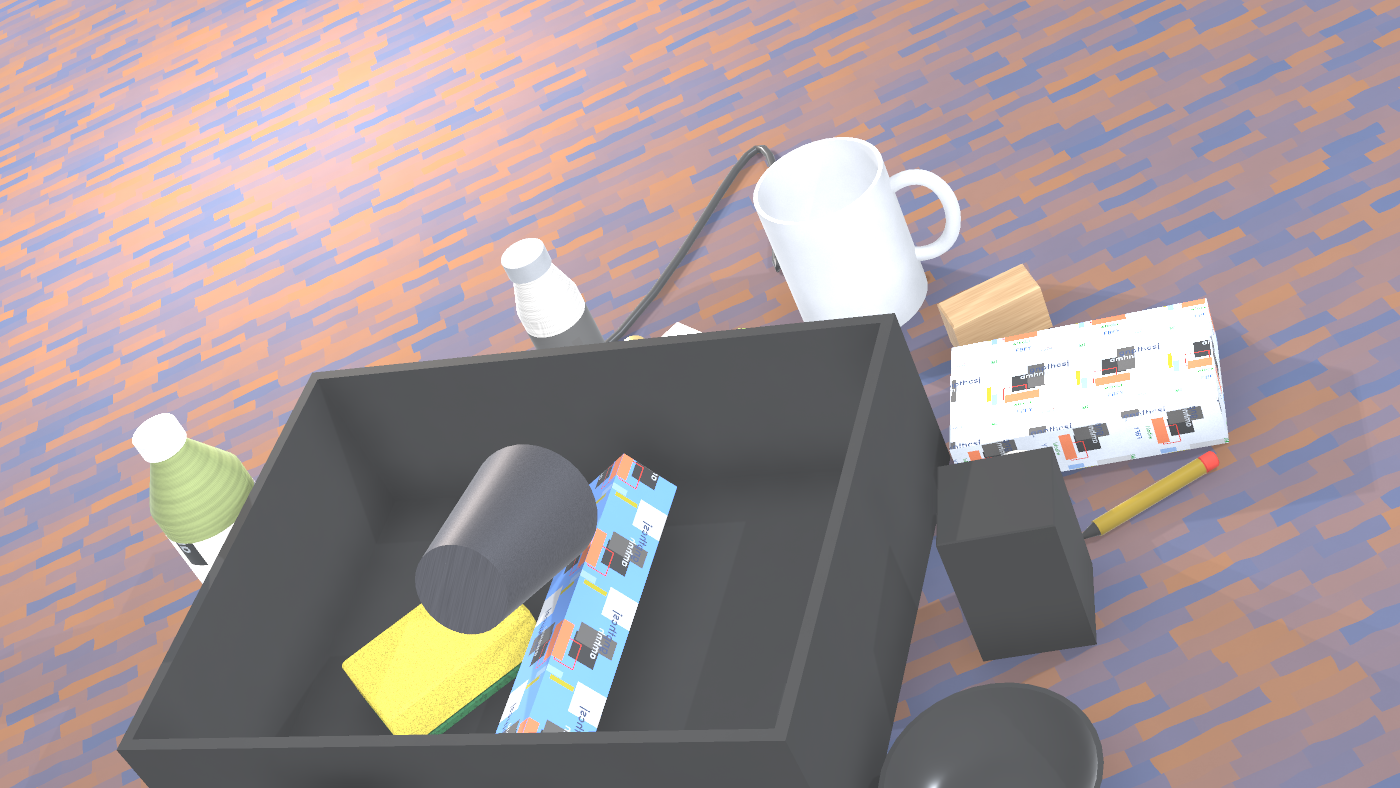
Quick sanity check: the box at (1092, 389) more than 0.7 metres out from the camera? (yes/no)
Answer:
Yes.
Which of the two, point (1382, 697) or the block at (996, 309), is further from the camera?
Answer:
The block at (996, 309).
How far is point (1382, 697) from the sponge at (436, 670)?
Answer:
0.53 metres.
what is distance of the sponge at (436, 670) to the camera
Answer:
1.23 metres.
